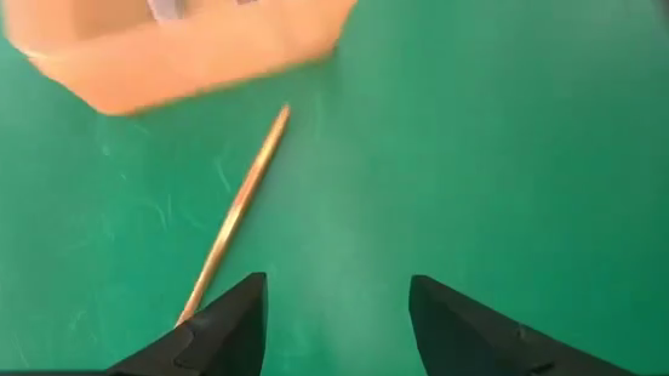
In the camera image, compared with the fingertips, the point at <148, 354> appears lower.
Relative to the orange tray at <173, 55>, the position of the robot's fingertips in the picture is lower.
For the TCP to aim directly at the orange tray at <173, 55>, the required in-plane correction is 0.081 m to the left and 0.068 m up.
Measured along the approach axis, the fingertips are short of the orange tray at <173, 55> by 0.132 m.
